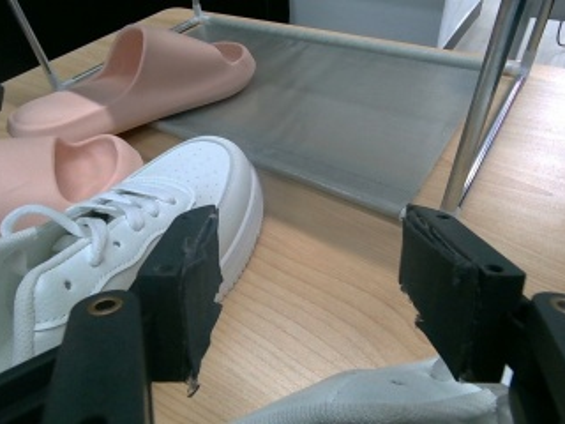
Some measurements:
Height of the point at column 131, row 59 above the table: 5.3 centimetres
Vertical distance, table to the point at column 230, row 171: 5.4 centimetres
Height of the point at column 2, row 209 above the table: 5.4 centimetres
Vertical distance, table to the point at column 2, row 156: 6.7 centimetres
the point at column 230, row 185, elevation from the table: 5.1 centimetres
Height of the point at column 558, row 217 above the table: 0.0 centimetres
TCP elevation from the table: 12.5 centimetres
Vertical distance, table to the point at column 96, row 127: 2.4 centimetres
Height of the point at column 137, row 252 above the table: 8.0 centimetres
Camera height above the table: 21.3 centimetres
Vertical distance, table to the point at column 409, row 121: 0.0 centimetres
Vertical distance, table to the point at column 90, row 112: 3.6 centimetres
